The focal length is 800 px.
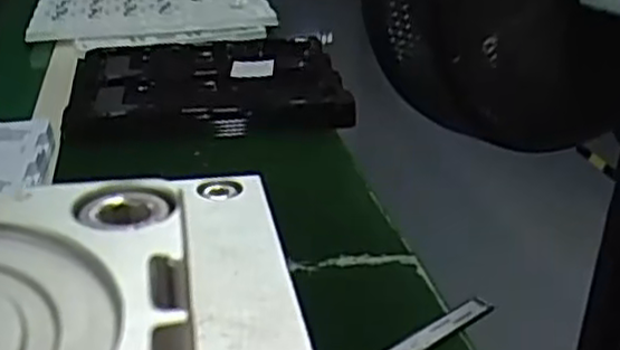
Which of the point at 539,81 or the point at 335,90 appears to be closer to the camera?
the point at 539,81

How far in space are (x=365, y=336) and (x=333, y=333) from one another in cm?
2.5

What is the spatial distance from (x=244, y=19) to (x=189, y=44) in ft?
0.388

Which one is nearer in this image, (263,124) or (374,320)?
(374,320)

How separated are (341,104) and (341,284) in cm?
31.4

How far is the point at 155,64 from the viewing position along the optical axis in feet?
3.290

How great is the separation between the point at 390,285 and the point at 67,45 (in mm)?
718

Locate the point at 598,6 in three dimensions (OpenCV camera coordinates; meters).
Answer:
(0.197, -0.116, 0.589)

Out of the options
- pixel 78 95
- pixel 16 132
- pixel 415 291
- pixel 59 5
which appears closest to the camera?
pixel 415 291

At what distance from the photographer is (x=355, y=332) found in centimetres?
63.4

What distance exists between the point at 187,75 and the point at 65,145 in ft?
0.726

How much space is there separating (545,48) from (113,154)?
42.0 cm

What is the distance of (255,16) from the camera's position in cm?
120.0

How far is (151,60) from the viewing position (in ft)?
3.327

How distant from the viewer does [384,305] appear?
2.064 ft

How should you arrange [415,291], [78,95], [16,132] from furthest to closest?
[78,95] → [16,132] → [415,291]

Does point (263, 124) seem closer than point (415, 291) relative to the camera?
No

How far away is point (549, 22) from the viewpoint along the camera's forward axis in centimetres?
64.6

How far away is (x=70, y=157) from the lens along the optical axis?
79.4cm

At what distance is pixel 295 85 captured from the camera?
0.933 m

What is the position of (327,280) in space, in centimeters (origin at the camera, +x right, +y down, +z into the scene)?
(1.3, 8.1, 61.8)

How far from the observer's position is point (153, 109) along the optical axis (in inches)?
34.18

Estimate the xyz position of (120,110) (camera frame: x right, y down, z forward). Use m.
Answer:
(-0.205, -0.070, 0.849)
